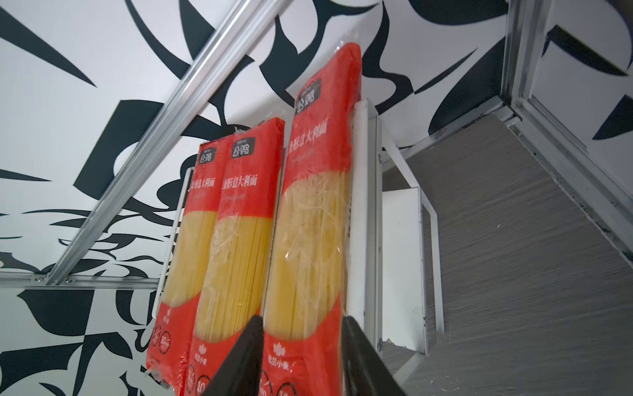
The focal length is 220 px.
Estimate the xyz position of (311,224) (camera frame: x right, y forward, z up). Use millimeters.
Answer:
(5, 150, -16)

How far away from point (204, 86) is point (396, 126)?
0.349 metres

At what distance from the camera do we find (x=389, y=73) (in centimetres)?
34.3

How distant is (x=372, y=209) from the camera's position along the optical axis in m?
0.154

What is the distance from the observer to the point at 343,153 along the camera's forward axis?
0.156 m

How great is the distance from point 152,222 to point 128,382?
554 millimetres

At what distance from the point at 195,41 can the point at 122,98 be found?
13.5 cm

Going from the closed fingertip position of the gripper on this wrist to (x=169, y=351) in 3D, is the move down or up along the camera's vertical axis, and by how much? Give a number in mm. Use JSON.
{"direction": "down", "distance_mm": 105}

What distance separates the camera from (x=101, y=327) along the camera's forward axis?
72.8 cm

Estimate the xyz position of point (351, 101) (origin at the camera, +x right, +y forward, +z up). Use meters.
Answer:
(0.037, 0.169, 0.070)

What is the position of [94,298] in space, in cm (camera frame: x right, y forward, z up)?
(-69.9, 74.4, -30.7)

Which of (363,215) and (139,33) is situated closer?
(363,215)

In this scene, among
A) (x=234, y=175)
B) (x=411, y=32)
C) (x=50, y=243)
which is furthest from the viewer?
(x=50, y=243)

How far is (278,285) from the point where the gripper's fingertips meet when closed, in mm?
61

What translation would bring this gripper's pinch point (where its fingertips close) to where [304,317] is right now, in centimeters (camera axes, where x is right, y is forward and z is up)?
(0.2, 4.1, -1.6)

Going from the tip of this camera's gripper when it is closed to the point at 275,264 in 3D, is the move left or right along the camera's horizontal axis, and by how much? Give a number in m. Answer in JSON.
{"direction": "left", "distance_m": 0.020}

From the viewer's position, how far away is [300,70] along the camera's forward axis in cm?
31.1

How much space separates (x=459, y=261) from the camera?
0.401m

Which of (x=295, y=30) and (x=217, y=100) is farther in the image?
(x=217, y=100)

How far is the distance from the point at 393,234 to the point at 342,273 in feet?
0.701

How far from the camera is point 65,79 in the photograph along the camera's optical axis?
0.913 ft

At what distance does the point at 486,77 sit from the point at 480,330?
0.401 metres

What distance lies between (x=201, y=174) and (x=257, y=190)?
0.128m

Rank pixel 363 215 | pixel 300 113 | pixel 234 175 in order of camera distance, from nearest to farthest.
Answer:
pixel 363 215 < pixel 300 113 < pixel 234 175

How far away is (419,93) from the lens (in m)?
0.388

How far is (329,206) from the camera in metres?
0.147

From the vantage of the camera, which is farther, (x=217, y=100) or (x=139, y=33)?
(x=217, y=100)
